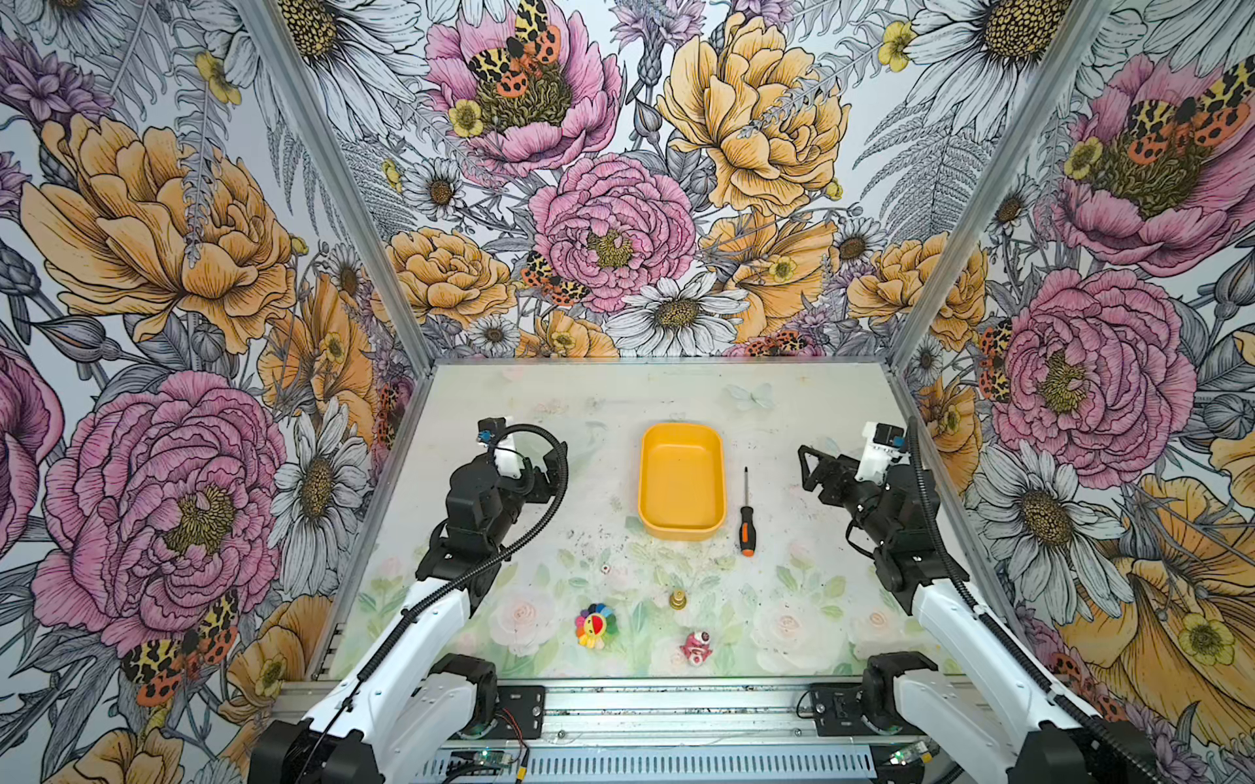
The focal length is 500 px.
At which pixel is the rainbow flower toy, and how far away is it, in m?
(596, 625), 0.823 m
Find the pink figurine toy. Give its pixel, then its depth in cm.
(697, 650), 77.4 cm
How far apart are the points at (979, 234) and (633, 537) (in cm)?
90.1
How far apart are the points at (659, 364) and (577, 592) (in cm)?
60.5
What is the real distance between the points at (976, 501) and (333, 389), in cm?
126.4
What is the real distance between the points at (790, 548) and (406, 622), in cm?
66.5
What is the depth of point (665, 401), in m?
1.162
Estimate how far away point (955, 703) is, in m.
0.577
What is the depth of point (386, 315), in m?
1.107
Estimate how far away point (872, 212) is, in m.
0.980
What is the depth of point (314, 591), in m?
0.858
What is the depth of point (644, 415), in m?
1.140
